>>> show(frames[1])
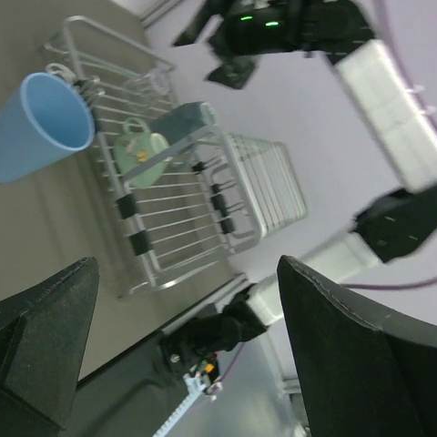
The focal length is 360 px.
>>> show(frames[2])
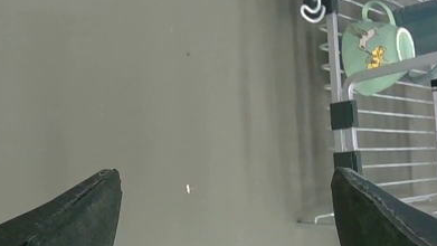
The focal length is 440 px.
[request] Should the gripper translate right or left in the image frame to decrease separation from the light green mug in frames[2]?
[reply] right
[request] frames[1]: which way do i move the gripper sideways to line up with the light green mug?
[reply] left
